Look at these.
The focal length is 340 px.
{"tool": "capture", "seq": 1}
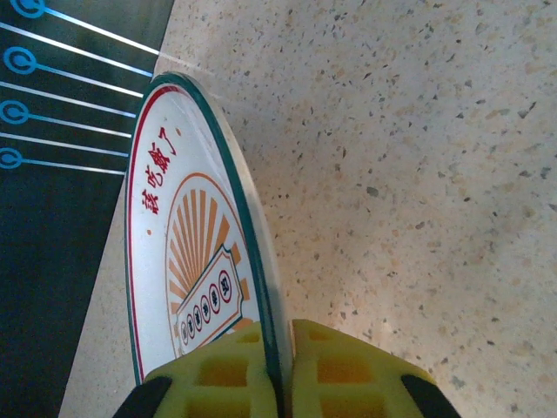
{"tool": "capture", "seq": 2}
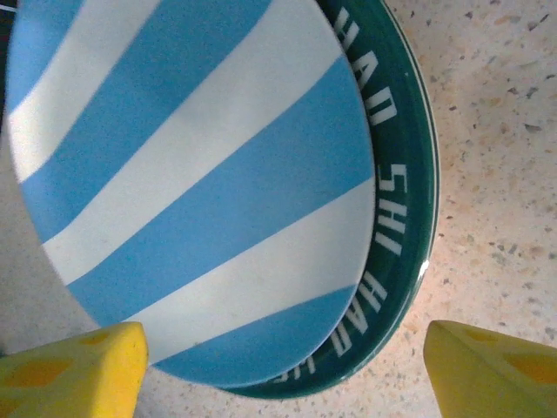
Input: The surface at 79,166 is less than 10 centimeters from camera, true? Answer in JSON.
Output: {"value": false}
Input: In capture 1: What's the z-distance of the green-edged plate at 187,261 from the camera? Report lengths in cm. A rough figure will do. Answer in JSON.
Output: {"value_cm": 17}
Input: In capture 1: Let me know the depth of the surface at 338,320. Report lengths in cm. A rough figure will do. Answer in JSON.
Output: {"value_cm": 14}
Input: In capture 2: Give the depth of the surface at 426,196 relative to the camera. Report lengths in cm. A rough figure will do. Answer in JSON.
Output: {"value_cm": 9}
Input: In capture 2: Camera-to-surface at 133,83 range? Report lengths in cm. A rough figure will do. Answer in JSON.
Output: {"value_cm": 15}
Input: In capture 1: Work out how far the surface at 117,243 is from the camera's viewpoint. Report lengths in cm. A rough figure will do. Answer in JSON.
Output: {"value_cm": 32}
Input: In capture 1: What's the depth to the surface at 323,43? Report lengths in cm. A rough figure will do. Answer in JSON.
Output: {"value_cm": 15}
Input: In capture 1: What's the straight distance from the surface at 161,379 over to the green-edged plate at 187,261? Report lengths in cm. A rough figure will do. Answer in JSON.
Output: {"value_cm": 11}
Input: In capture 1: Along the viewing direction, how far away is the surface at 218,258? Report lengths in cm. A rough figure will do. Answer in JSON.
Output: {"value_cm": 14}
